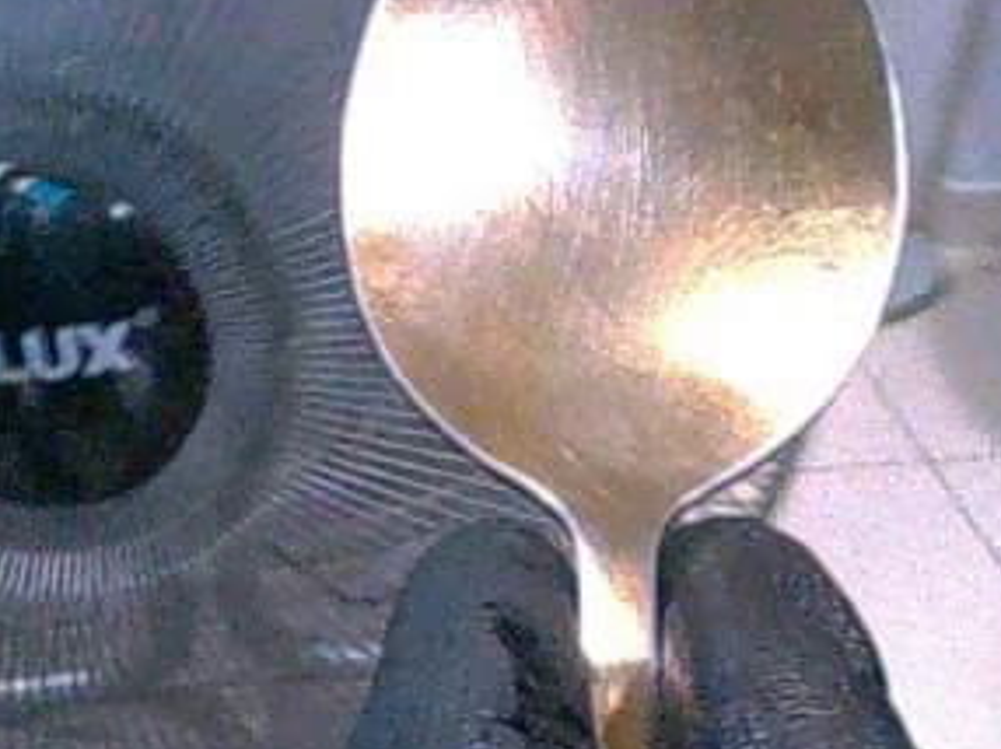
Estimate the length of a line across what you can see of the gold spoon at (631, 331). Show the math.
Actual size ≈ 4.1 cm
Opposite edges: (345, 223), (823, 403)
Size in pixels = sqrt((823 - 345)^2 + (403 - 223)^2) = 511 px
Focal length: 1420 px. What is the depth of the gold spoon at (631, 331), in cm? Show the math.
Depth = focal length * actual size / size in pixels = 1420 * 4.1 / 511 = 11.4 cm
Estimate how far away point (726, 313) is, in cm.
11.4
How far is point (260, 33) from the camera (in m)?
0.33
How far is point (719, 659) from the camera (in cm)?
7.5
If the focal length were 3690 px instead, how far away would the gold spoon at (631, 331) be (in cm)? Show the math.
Depth = focal length * actual size / size in pixels = 3690 * 4.1 / 511 = 29.6 cm
